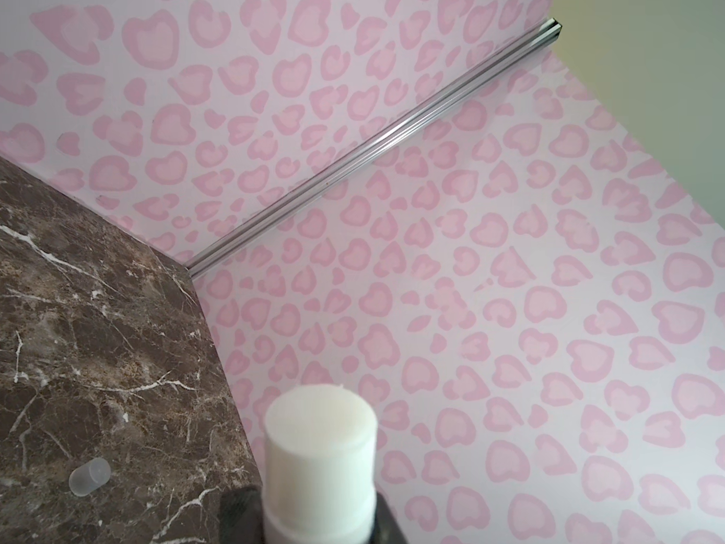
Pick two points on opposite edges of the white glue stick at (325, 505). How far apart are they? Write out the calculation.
Physical size ≈ 2.2 cm
Edge pixels: (263, 504), (375, 506)
Size in the image = √((375 - 263)² + (506 - 504)²) = 112 px
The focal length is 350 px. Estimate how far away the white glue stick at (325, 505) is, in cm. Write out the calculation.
Distance from the camera = focal length × physical size / size in the image = 350 × 2.2 / 112 = 6.9 cm
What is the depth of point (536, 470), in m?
0.61
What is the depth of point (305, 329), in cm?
77.8
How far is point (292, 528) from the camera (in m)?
0.07
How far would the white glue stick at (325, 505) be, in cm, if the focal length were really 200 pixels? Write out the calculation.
Distance from the camera = focal length × physical size / size in the image = 200 × 2.2 / 112 = 3.9 cm
